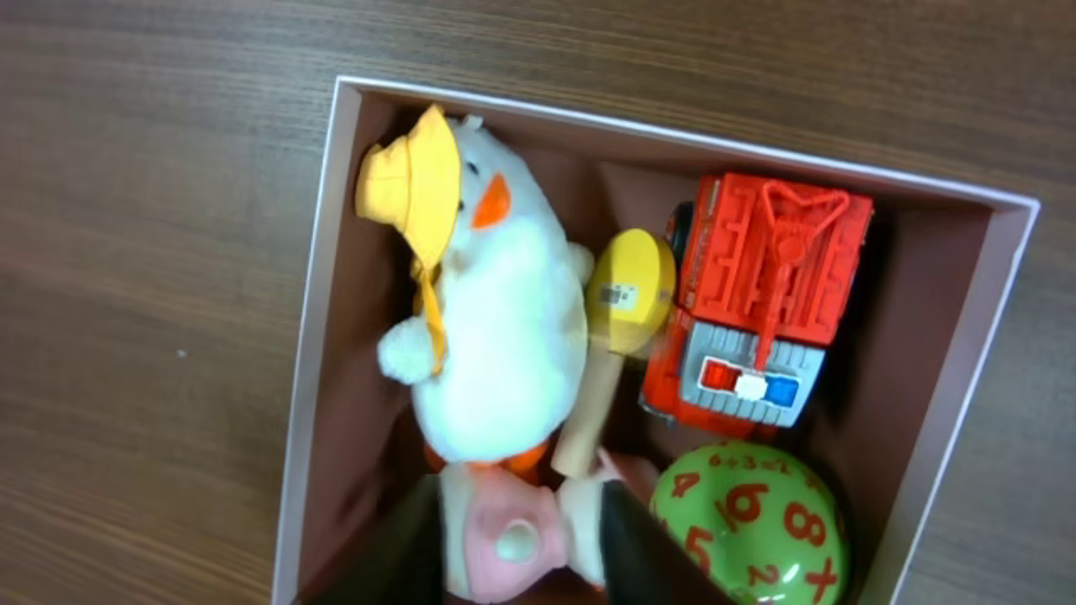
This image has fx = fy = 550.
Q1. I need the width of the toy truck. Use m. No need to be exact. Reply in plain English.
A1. Roughly 0.05 m.

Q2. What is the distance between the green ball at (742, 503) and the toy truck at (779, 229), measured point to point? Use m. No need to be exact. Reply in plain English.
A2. roughly 0.08 m

